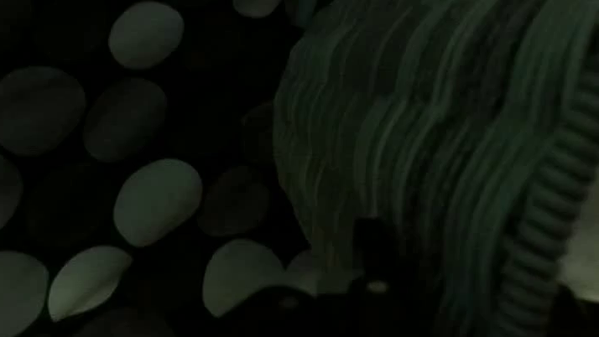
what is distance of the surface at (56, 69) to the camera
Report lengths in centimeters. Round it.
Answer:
about 33 cm
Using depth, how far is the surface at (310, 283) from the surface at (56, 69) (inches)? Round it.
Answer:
about 8 in
